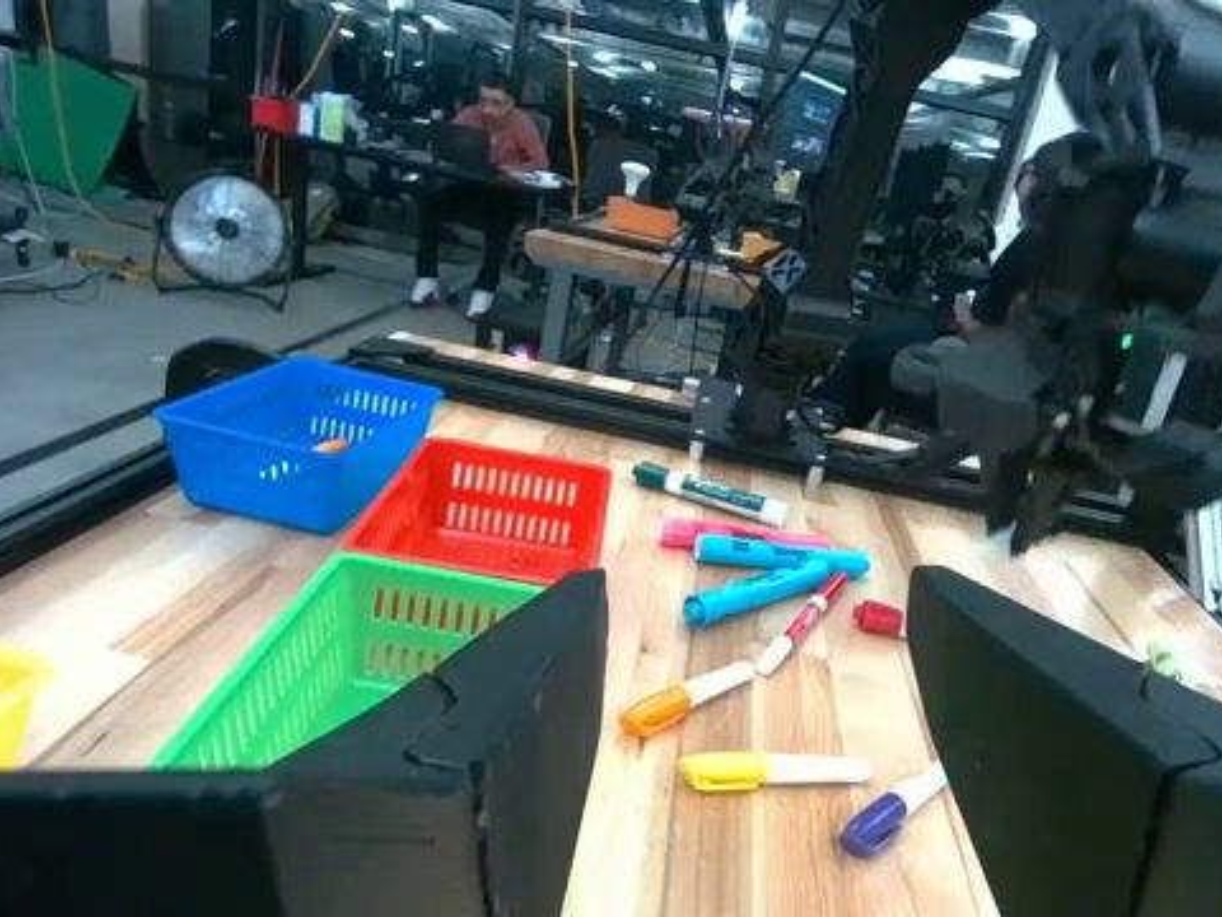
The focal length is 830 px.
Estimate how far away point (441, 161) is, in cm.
343.8
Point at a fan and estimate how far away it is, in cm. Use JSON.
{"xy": [222, 225], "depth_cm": 350.7}
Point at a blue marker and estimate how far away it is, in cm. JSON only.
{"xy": [749, 594], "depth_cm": 48.7}
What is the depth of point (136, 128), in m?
4.055
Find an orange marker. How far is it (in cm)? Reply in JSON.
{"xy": [660, 711], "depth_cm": 37.8}
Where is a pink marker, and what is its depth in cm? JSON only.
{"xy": [681, 531], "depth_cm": 56.3}
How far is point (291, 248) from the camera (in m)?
3.682
